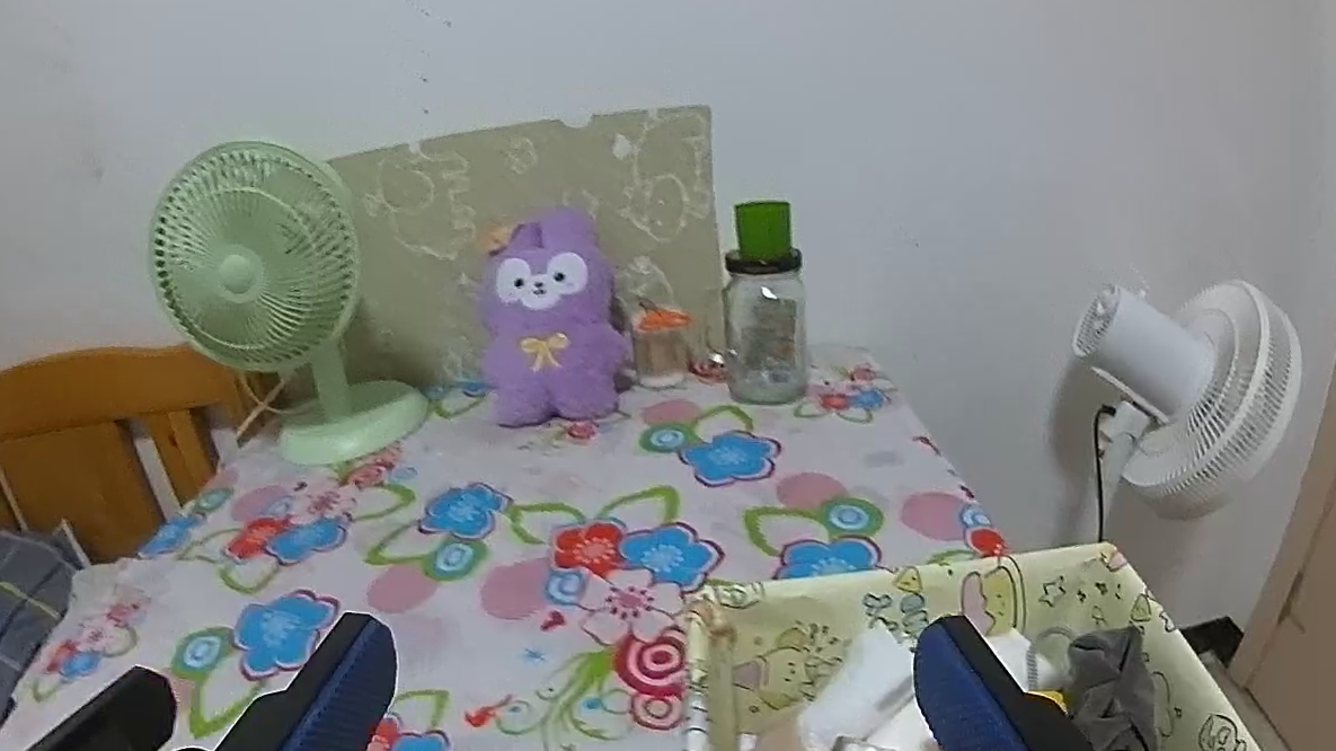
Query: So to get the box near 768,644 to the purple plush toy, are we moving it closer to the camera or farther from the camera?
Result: Farther
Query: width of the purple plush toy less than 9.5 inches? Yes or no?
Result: Yes
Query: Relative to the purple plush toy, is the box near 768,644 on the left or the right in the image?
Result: Right
